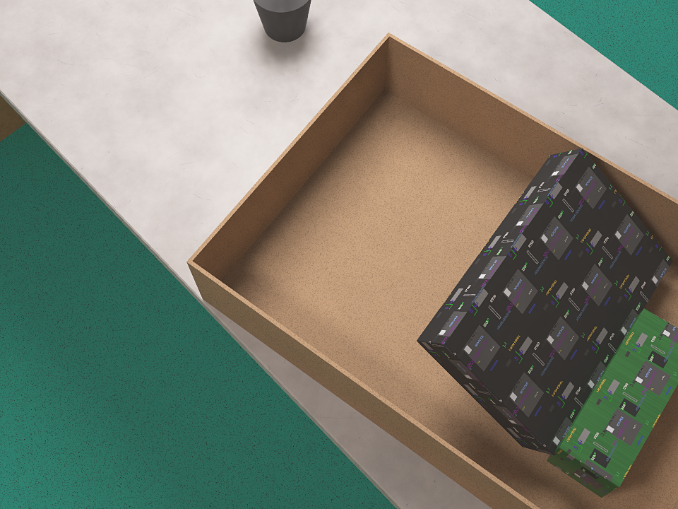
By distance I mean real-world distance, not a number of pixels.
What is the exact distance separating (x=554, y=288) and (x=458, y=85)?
295 millimetres

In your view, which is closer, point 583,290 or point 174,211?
point 583,290

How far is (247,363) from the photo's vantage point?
165.6 centimetres

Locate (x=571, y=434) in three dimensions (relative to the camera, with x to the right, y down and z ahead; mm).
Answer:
(253, 196, 862)

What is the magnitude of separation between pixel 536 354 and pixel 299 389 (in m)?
0.283

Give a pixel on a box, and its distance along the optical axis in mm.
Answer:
(621, 407), 872 mm

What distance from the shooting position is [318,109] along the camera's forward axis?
111.8 cm

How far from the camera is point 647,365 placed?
2.924ft

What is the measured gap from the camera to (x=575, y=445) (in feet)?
2.809

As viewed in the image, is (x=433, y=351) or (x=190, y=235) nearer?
(x=433, y=351)

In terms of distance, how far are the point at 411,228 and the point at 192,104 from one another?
0.360 metres

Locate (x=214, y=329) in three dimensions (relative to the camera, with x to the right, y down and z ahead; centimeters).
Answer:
(-26.6, 15.9, 168.7)

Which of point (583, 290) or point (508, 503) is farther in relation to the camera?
point (583, 290)

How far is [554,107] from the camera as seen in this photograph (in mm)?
1121

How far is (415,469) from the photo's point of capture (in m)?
0.919

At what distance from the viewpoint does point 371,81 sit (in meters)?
1.061

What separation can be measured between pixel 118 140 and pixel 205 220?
17.8cm

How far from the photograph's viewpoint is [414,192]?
3.483 ft
